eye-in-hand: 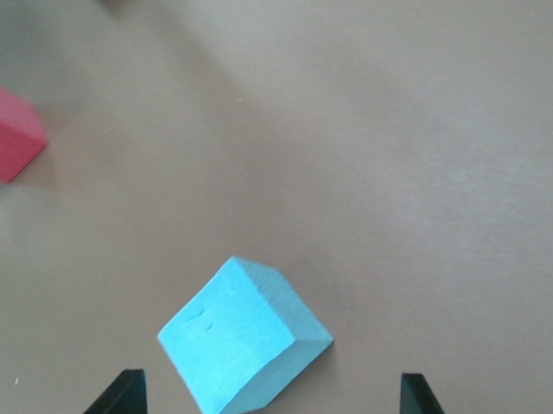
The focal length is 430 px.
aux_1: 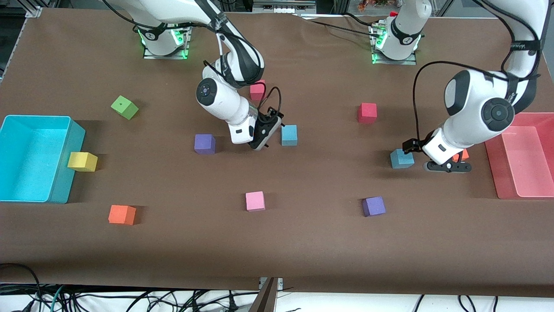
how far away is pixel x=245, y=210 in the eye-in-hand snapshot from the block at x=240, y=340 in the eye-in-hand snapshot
around 113 mm

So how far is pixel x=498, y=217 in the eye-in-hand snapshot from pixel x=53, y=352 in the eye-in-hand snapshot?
around 347 mm

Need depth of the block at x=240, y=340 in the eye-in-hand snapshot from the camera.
around 221 mm

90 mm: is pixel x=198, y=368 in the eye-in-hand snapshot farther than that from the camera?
yes

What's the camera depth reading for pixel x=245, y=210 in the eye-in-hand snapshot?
around 313 mm

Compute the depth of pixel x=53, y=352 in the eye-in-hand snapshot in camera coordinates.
around 355 mm

